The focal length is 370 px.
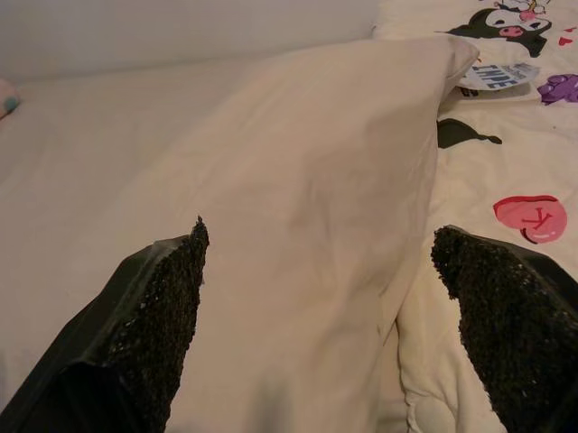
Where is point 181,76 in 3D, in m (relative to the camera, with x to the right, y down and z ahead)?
(-0.283, -0.339, 0.924)

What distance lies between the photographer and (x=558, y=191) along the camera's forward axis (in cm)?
39.0

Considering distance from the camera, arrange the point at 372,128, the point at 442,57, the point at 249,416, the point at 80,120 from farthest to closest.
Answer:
the point at 80,120, the point at 442,57, the point at 372,128, the point at 249,416

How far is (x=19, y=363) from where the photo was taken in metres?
0.286

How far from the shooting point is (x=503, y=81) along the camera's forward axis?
558 mm

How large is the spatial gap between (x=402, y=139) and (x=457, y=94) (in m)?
0.249

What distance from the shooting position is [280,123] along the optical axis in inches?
14.80

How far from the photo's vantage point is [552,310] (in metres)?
0.064

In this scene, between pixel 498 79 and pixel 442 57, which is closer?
pixel 442 57

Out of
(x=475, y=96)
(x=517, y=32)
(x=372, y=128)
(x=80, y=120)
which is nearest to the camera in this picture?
(x=372, y=128)

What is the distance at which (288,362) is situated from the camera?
242mm

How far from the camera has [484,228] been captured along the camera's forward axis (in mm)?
376

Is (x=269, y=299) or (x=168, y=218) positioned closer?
(x=269, y=299)

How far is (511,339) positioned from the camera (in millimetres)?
74

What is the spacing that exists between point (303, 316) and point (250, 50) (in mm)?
866

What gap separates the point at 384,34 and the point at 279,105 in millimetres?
542

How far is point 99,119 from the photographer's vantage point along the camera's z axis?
2.773ft

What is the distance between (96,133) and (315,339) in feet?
2.531

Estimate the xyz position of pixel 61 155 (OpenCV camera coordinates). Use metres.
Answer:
(-0.502, -0.118, 0.790)

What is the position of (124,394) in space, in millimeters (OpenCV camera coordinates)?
(-28, 31, 60)

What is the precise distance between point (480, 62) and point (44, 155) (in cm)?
90.0

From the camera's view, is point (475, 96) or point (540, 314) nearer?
point (540, 314)

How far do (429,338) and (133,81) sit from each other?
3.081 ft
